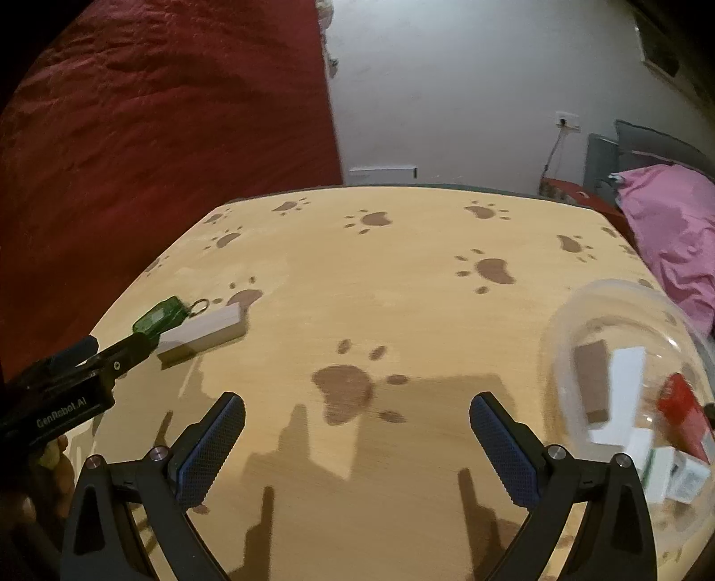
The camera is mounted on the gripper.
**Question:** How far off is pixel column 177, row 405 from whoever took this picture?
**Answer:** Looking through the camera, pixel column 177, row 405 is about 0.173 m away.

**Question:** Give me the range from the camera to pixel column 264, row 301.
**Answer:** Along the camera's viewing axis, pixel column 264, row 301 is 0.248 m out.

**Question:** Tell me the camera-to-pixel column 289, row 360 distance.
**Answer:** From the lens, pixel column 289, row 360 is about 0.195 m away.

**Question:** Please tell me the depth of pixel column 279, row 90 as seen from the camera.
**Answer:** The distance between the lens and pixel column 279, row 90 is 0.725 m.

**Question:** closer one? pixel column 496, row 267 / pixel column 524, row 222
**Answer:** Of pixel column 496, row 267 and pixel column 524, row 222, the camera is closer to pixel column 496, row 267.

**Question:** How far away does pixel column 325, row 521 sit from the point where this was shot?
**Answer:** The distance between the lens and pixel column 325, row 521 is 0.114 m.

